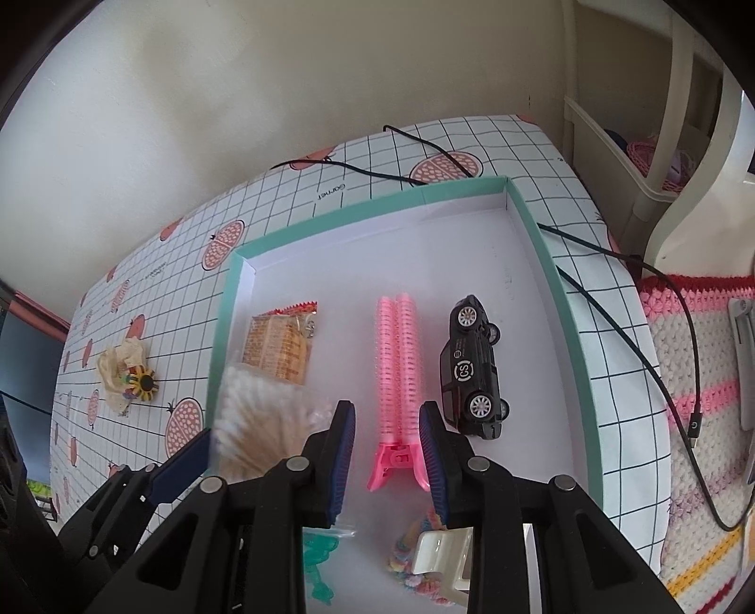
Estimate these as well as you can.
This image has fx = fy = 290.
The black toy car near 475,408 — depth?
12.1 centimetres.
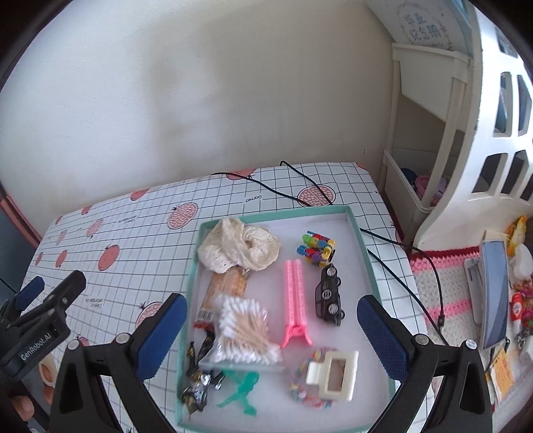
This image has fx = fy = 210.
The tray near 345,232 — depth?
29.3 centimetres.
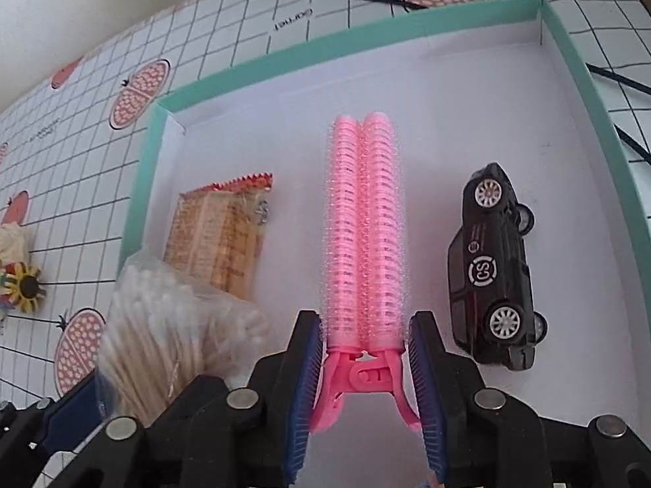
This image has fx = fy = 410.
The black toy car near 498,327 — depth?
11.6 centimetres.
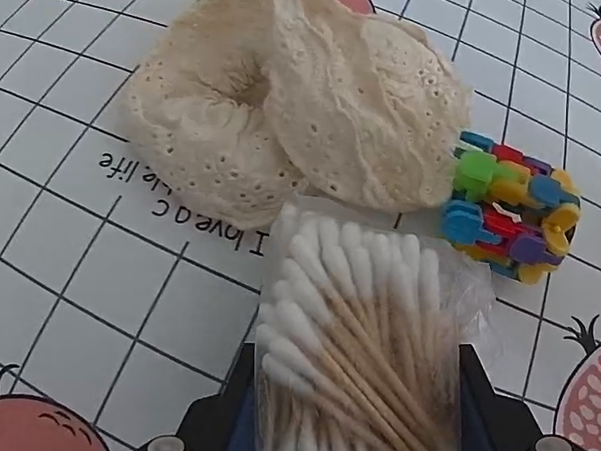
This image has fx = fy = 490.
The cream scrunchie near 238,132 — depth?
13.8 centimetres.
